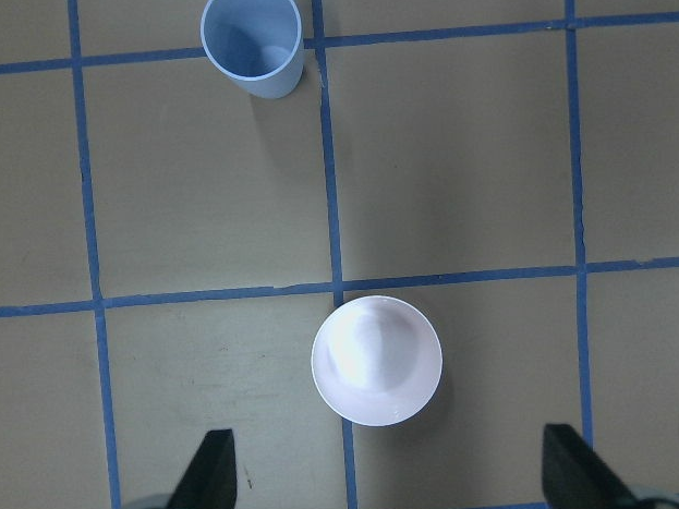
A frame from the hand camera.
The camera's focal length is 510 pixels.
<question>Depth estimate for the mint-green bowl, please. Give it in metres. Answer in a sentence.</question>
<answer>I don't see any mint-green bowl in this image.</answer>
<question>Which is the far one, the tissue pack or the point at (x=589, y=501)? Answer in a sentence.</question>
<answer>This image doesn't seem to have a tissue pack in it.</answer>
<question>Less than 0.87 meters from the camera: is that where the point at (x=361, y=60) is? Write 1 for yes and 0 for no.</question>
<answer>1</answer>
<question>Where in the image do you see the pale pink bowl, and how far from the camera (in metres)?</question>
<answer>(x=377, y=361), 0.494 meters</answer>
